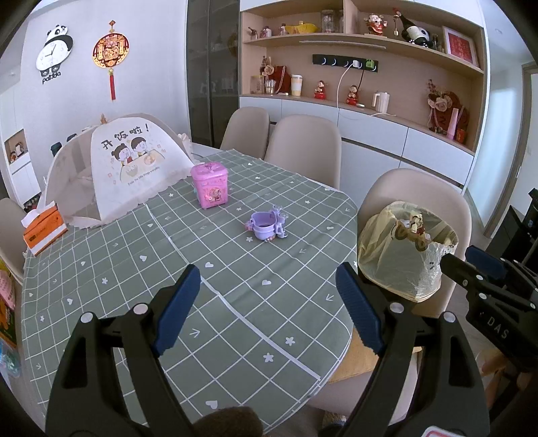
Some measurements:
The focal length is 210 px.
Across, is the pink tin bigger than 0.037m? Write 1 for yes and 0 for no.
=> 1
So how long's the pink tin?
=> 0.110m
So how far away from us is the green checked tablecloth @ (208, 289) in this picture?
=> 0.311m
Which is farther out, the pink tin or the small purple toy cup?
=> the pink tin
